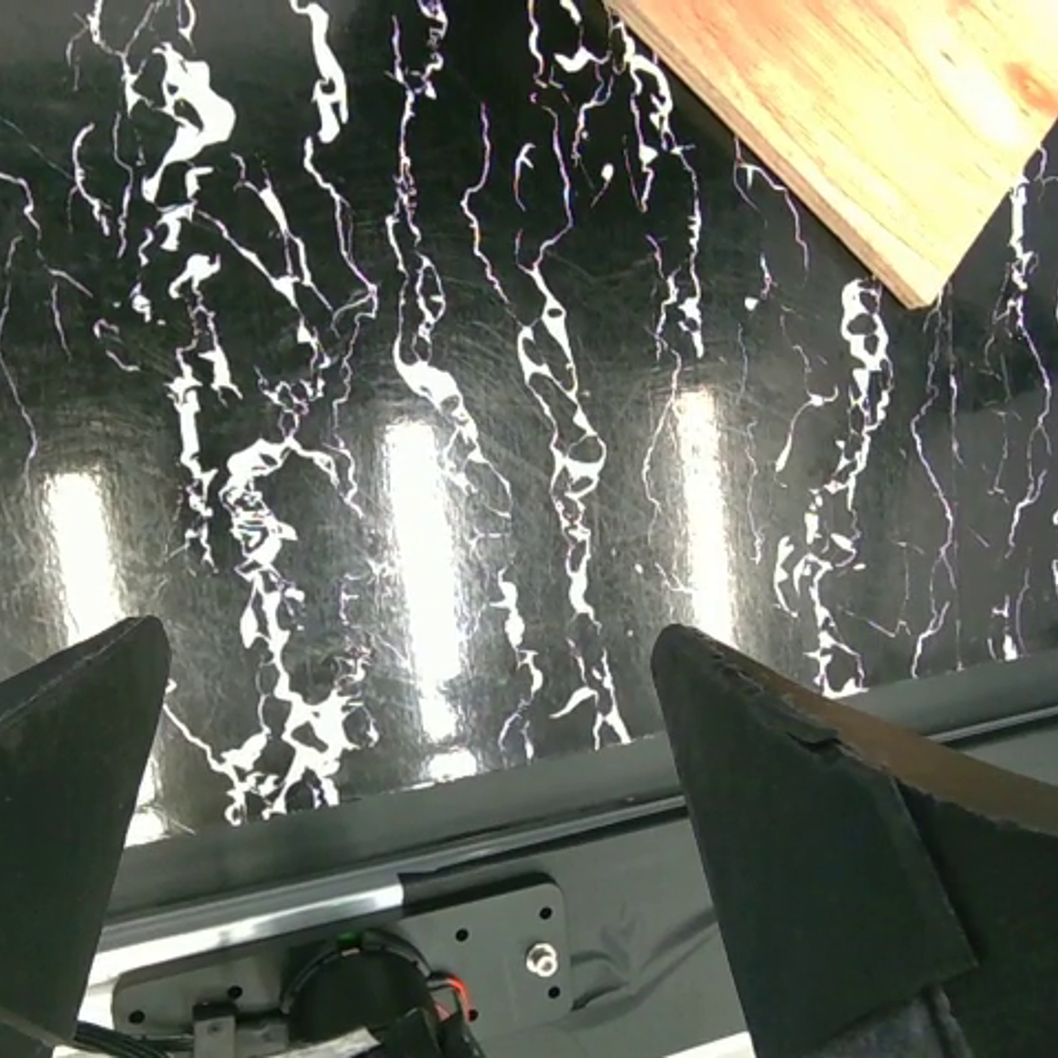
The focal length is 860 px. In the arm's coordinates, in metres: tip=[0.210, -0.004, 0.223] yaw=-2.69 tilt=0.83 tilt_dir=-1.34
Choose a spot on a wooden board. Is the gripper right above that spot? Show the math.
Wooden board: pixel (900, 115)
Going straight down, the gripper lands at: (293, 552)
Error right in the picture ≈ 0.275 m
Error up in the picture ≈ 0.201 m
Picture right, in the arm's axes = (cos(yaw), sin(yaw)) = (cos(-2.69), sin(-2.69)) = (-0.900, -0.436)
Picture up, in the arm's axes = (-sin(yaw), cos(yaw)) = (0.436, -0.900)
Move = error right · picture right + error up · picture up = 0.275 · (-0.900, -0.436) + 0.201 · (0.436, -0.900) = (-0.160, -0.301) m
New position = tip + move = (0.210, -0.004) + (-0.160, -0.301) = (0.050, -0.305) m
Length of the move = √((-0.160)² + (-0.301)²) = 0.341 m
Lined up (within 0.02 m)? 0.341 ≥ 0.02, so no
